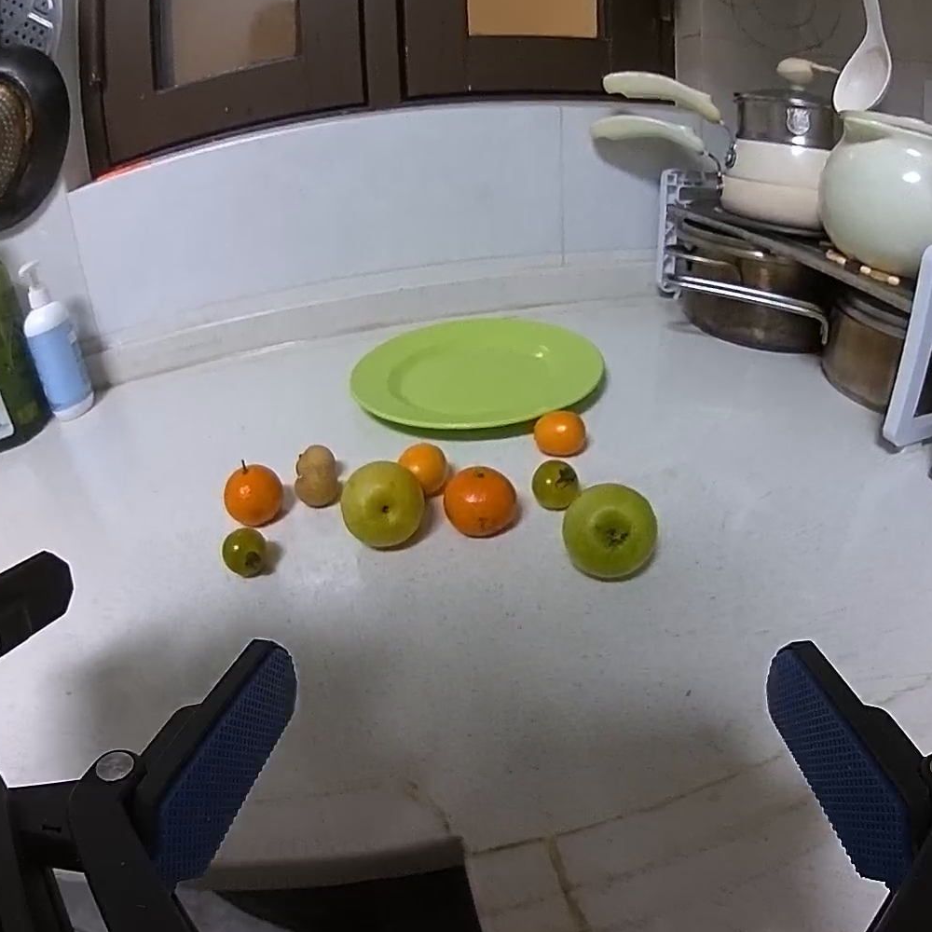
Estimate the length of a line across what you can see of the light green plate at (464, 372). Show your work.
Physical size ≈ 21.9 cm
Opposite edges: (351, 380), (603, 367)
Size in the image = √((603 − 351)² + (380 − 367)²) = 252 px
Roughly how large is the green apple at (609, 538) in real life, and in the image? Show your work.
Physical size ≈ 4.9 cm
Opposite edges: (609, 484), (609, 579)
Size in the image = 579 − 484 = 95 px
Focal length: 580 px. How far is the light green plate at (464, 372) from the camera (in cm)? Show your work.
Distance from the camera = focal length × physical size / size in the image = 580 × 21.9 / 252 = 50.4 cm
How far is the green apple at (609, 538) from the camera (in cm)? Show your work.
Distance from the camera = focal length × physical size / size in the image = 580 × 4.9 / 95 = 29.9 cm
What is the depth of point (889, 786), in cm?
6.2
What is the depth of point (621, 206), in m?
0.65
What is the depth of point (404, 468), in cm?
32.6
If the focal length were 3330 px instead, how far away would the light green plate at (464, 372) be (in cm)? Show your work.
Distance from the camera = focal length × physical size / size in the image = 3330 × 21.9 / 252 = 289.4 cm
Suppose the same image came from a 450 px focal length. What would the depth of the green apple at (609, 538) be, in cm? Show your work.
Distance from the camera = focal length × physical size / size in the image = 450 × 4.9 / 95 = 23.2 cm
